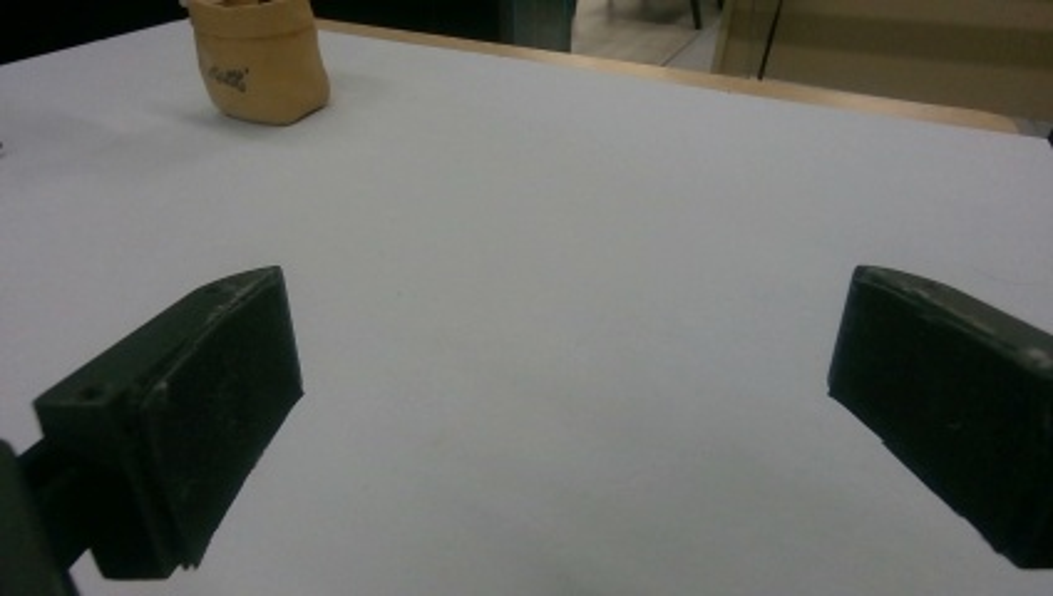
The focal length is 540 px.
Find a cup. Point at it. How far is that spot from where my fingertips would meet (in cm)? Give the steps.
Where the fingertips would meet: at (568, 329), depth ~ 11.2 cm
Cup: at (259, 68), depth ~ 35.2 cm
Ahead = object depth - fingertip depth = 35.2 - 11.2 = 24.0 cm
Right of the fingertips ~ -18.4 cm
Down from the fingertips ~ -15.7 cm
Total distance = sqrt(ahead**2 + right**2 + down**2) = sqrt(24.0**2 + (-18.4)**2 + (-15.7)**2) = 34.1 cm
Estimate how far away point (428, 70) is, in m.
0.465
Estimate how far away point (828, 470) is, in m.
0.165
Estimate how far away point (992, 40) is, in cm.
120.2
